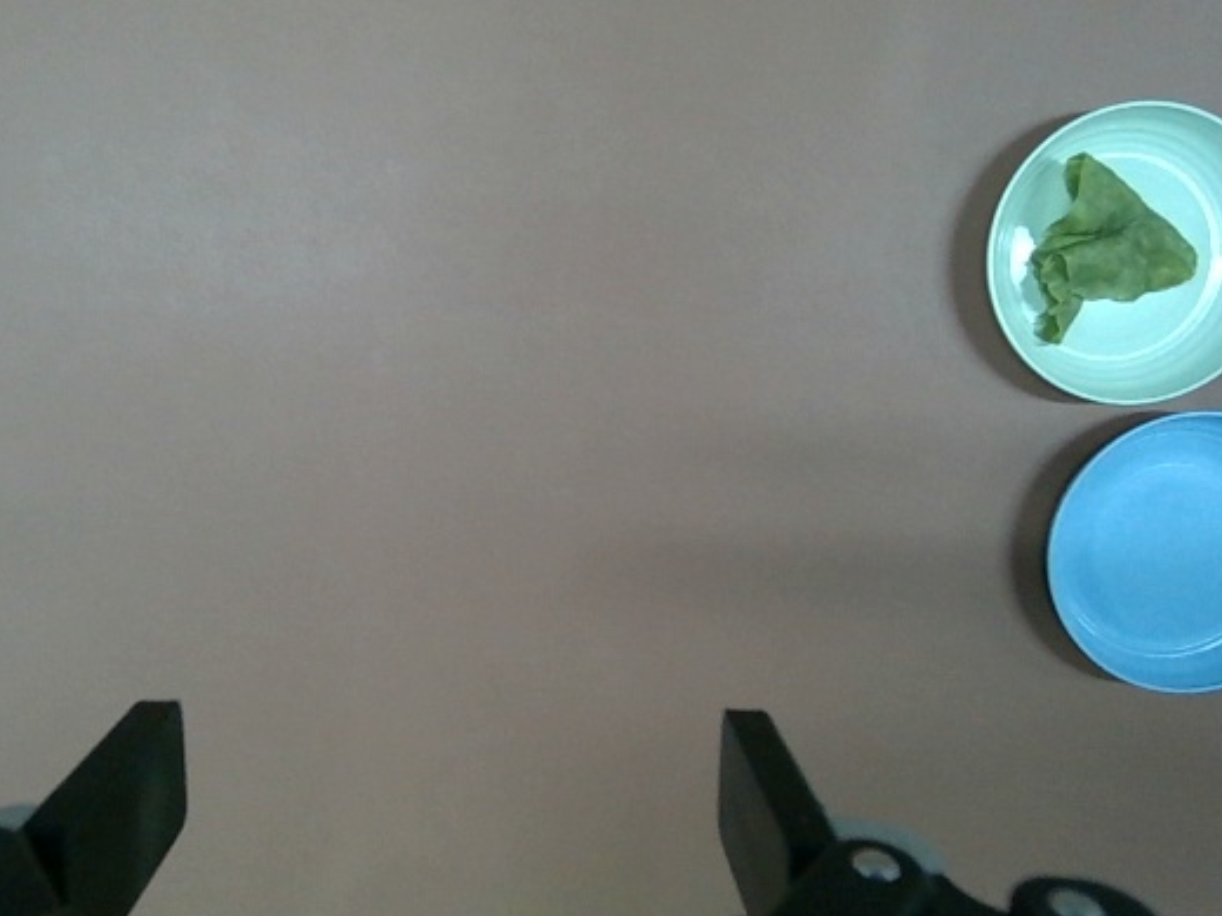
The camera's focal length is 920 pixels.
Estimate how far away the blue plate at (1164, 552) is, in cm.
65.0
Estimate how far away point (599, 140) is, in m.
0.616
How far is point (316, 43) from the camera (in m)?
0.612
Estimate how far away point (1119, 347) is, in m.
0.617
